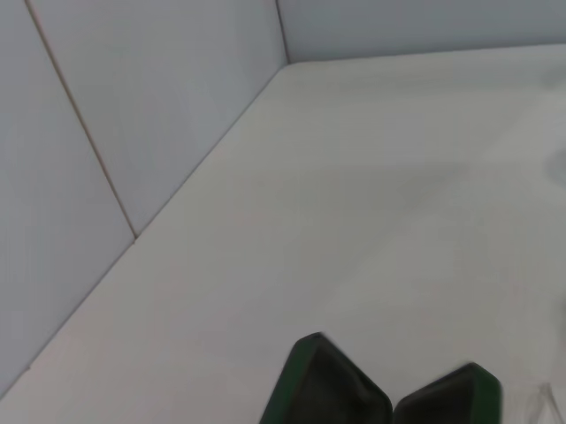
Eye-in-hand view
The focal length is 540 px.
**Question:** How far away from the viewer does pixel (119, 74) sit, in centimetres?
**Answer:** 43.4 centimetres from the camera.

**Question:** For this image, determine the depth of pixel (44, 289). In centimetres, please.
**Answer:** I'd estimate 37.8 centimetres.

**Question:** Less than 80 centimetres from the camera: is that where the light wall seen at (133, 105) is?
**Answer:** yes

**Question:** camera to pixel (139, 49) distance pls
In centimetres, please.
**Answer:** Around 45.4 centimetres.

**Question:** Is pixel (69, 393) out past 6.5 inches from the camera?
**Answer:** yes

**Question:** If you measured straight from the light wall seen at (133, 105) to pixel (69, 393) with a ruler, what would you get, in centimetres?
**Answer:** Straight line: 23.1 centimetres.

